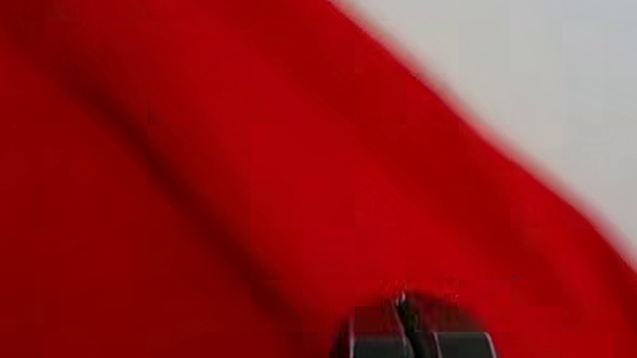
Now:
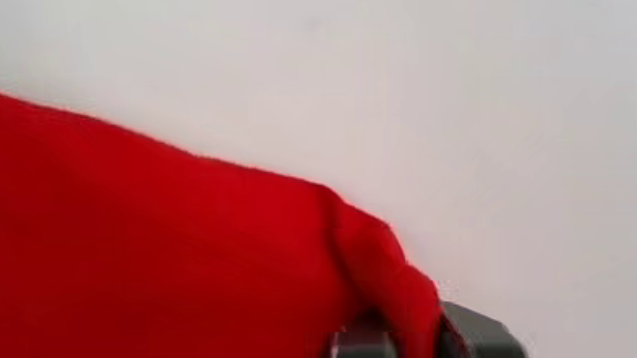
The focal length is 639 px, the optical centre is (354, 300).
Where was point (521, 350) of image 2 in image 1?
on the gripper
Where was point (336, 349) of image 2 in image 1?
on the gripper
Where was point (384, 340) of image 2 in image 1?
on the gripper
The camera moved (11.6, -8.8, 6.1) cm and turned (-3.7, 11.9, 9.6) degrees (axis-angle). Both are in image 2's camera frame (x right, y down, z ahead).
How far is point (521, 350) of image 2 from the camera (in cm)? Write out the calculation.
Same point in image 1: it moves with the camera, so can't triangulate
Depth ≈ 7.0 cm
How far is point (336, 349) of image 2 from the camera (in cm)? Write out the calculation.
Same point in image 1: it moves with the camera, so can't triangulate
Depth ≈ 7.2 cm
